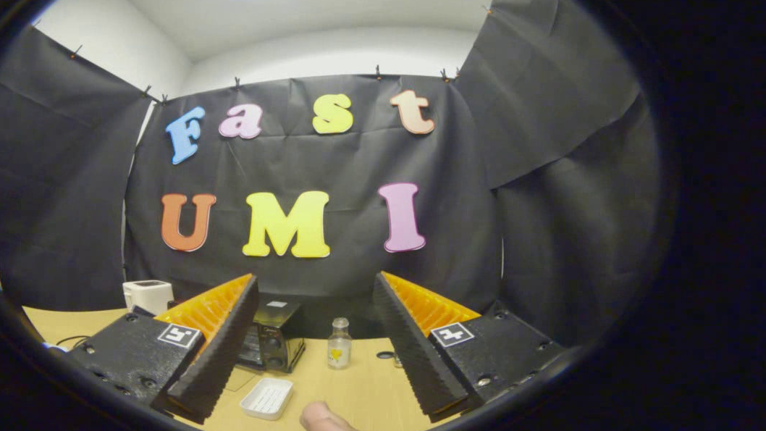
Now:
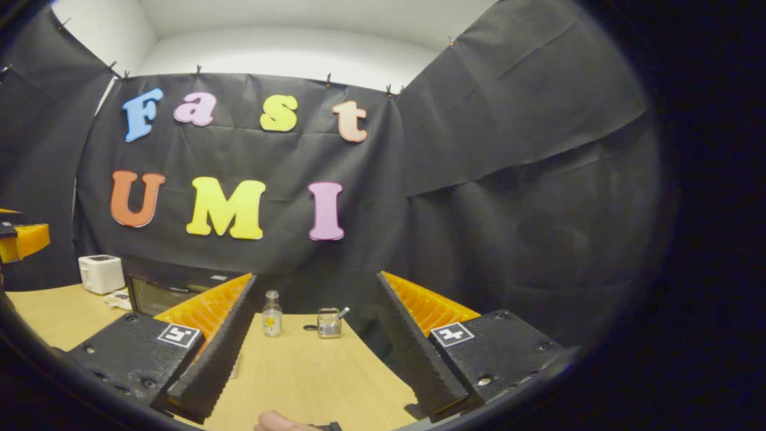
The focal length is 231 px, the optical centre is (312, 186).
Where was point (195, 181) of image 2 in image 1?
[249, 198]
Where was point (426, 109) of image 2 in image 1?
[490, 84]
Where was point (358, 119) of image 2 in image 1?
[421, 108]
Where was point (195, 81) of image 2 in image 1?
[237, 94]
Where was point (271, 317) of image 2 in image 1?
[337, 349]
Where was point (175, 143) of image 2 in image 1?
[224, 160]
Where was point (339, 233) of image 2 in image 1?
[420, 241]
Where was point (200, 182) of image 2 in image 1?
[255, 199]
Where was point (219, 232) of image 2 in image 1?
[280, 251]
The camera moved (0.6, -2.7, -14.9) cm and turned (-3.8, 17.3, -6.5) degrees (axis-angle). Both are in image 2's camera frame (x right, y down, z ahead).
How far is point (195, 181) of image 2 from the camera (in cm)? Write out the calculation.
Match in image 1: (249, 198)
Lens distortion: too large to triangulate
Depth ≈ 98.8 cm
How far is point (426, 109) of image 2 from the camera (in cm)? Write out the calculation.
Match in image 1: (490, 84)
Lens distortion: too large to triangulate
Depth ≈ 102.7 cm
